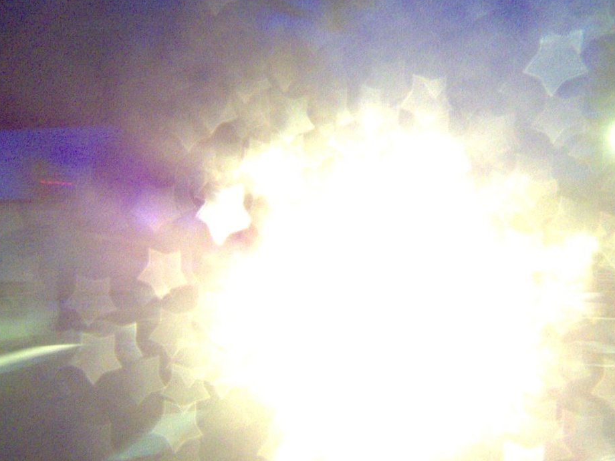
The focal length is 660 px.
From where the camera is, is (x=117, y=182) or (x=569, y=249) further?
(x=569, y=249)

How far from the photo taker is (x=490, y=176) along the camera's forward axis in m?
36.4

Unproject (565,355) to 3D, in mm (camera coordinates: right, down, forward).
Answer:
(4048, 1907, 10624)

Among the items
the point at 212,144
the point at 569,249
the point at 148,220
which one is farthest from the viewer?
the point at 569,249

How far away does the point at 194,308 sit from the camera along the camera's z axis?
1836cm

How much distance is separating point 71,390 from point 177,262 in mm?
15198

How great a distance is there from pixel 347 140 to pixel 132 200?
94.8 feet

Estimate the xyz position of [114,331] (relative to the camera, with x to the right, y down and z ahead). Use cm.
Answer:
(-377, 190, 1266)

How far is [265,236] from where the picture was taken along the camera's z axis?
203ft

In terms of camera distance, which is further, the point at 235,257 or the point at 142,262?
the point at 235,257

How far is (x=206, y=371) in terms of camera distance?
8.31 meters

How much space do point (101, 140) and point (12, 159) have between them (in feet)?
12.1

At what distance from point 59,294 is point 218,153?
3475cm

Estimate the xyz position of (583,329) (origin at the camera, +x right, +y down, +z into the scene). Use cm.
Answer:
(577, 203, 1422)

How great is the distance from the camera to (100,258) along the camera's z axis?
27.8 meters

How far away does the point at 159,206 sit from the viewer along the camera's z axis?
35.7 metres

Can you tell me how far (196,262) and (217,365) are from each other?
111 ft

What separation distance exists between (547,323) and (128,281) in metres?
20.2

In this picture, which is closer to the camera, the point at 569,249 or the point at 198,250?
the point at 198,250

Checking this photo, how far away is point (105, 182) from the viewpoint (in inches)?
1083

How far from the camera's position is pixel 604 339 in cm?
1273

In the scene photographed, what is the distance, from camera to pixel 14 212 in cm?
2494

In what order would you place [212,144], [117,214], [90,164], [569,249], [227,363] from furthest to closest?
[569,249] > [212,144] > [117,214] > [90,164] > [227,363]
